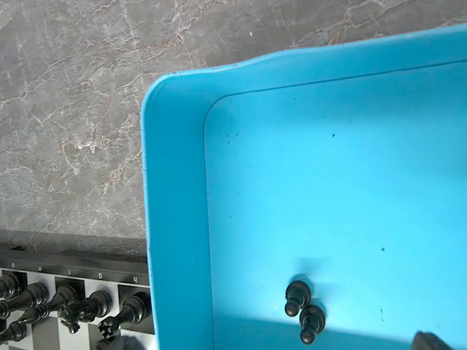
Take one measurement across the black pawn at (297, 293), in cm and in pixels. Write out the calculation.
Actual size ≈ 2.0 cm
Edges: (297, 314), (298, 280)
Size in pixels = √((298 - 297)² + (314 - 280)²) = 34 px
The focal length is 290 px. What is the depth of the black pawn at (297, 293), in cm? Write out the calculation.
Distance = focal length · actual size / size in pixels = 290 · 2.0 / 34 = 17.1 cm
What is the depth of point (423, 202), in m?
0.155
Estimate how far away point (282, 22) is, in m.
0.174
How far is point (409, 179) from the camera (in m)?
0.156
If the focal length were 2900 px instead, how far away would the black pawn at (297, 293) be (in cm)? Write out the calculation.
Distance = focal length · actual size / size in pixels = 2900 · 2.0 / 34 = 170.6 cm
